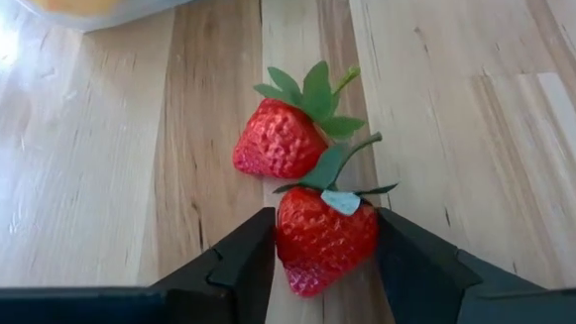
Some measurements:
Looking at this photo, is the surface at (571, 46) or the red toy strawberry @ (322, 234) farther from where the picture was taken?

The surface at (571, 46) is further away.

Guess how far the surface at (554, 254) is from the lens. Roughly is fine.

Looks like 0.11 m.

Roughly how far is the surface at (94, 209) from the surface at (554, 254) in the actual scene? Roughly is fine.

Best guess: 0.17 m.

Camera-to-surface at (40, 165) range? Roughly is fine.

It's roughly 0.13 m from the lens.

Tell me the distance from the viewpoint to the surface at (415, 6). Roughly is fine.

0.16 m from the camera.

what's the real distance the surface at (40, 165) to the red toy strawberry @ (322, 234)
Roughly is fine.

About 0.12 m, straight-line.

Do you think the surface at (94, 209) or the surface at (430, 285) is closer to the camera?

The surface at (430, 285) is the nearer one.

